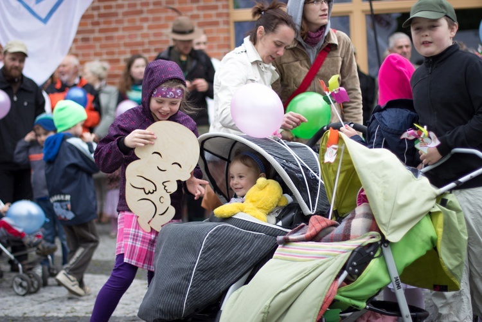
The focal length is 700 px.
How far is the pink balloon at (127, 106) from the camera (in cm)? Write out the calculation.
Endpoints: (115, 115), (137, 103)
Actual size ≈ 27.8 cm
Apparent size = √((137 - 115)² + (115 - 103)²) = 25 px
Distance from the camera = focal length · actual size / apparent size = 700 · 27.8 / 25 = 778.4 cm
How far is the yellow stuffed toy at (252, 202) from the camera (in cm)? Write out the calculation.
Endpoints: (221, 218), (274, 180)
Actual size ≈ 34.9 cm
Apparent size = √((274 - 221)² + (218 - 180)²) = 65 px
Distance from the camera = focal length · actual size / apparent size = 700 · 34.9 / 65 = 375.8 cm
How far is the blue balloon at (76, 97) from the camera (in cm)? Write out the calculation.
Endpoints: (66, 92), (87, 102)
Actual size ≈ 25.2 cm
Apparent size = √((87 - 66)² + (102 - 92)²) = 23 px
Distance from the camera = focal length · actual size / apparent size = 700 · 25.2 / 23 = 767.0 cm
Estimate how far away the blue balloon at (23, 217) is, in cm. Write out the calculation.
Endpoints: (11, 204), (42, 226)
Actual size ≈ 34.0 cm
Apparent size = √((42 - 11)² + (226 - 204)²) = 38 px
Distance from the camera = focal length · actual size / apparent size = 700 · 34.0 / 38 = 626.3 cm
